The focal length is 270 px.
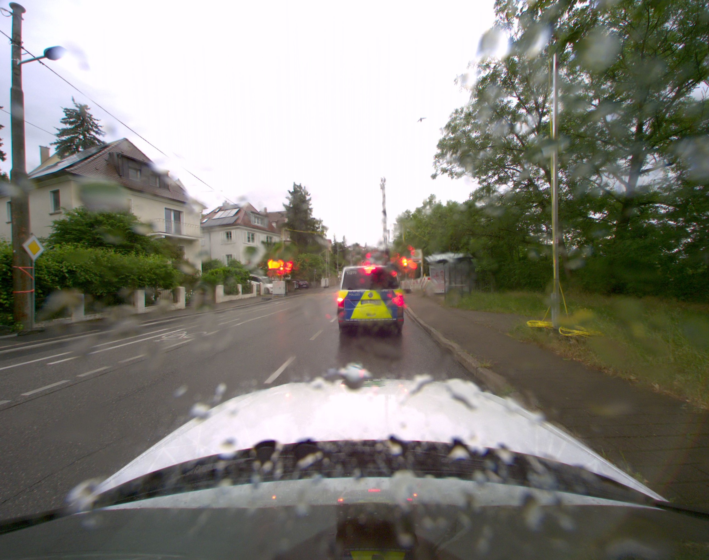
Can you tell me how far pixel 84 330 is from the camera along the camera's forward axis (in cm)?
802

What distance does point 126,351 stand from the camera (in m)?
5.78

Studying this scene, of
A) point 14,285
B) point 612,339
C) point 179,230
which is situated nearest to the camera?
point 612,339

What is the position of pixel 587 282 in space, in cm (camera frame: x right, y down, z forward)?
(962, 18, 1120)

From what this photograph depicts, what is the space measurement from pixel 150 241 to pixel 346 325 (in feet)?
52.5

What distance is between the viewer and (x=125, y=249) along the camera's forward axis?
1417cm

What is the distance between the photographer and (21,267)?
303 inches

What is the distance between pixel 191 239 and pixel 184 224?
146 cm

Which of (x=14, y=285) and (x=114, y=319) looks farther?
(x=114, y=319)

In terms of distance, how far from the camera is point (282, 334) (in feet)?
24.7

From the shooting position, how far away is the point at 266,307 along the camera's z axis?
14.9 meters

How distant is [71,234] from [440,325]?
18150mm

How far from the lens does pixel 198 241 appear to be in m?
23.3

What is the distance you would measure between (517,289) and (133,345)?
1949 centimetres

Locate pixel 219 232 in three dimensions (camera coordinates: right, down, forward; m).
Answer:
(-18.66, -6.03, 35.35)

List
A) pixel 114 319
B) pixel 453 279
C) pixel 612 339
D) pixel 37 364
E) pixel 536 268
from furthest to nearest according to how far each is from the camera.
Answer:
1. pixel 453 279
2. pixel 536 268
3. pixel 114 319
4. pixel 37 364
5. pixel 612 339

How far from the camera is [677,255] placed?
8.96 meters

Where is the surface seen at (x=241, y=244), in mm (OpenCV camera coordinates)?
(-15424, -4364, 34723)

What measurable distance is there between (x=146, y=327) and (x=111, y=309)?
4242 millimetres

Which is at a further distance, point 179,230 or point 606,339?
point 179,230

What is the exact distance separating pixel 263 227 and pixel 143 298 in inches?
1122

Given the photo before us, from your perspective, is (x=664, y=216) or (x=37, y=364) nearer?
(x=37, y=364)

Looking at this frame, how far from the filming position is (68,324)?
897cm
